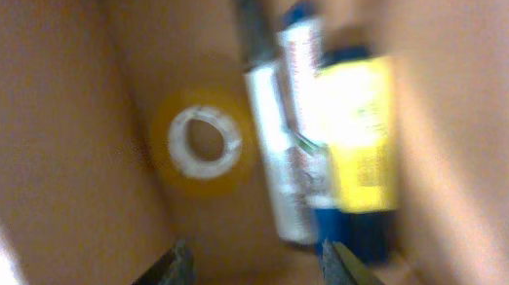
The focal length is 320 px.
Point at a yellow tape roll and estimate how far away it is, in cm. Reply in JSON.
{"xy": [201, 177], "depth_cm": 17.0}
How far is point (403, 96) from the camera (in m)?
0.144
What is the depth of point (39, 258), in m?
0.094
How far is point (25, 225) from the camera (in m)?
0.092
